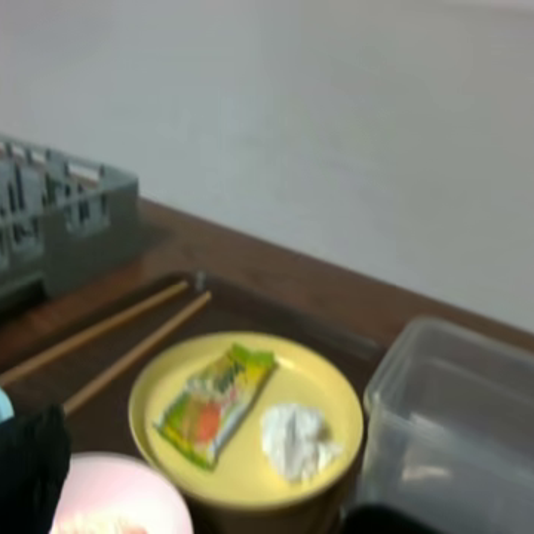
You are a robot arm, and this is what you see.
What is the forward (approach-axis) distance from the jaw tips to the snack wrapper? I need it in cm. 21.8
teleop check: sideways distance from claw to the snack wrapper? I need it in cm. left 7.6
